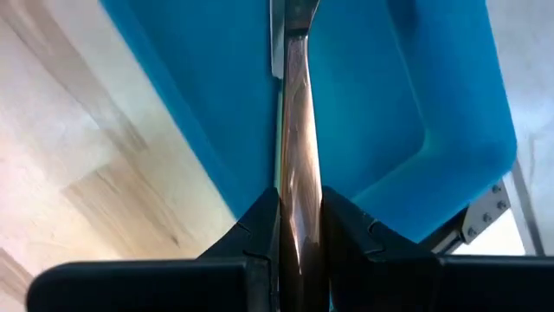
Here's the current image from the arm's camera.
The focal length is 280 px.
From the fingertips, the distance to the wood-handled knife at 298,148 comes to 1 inch.
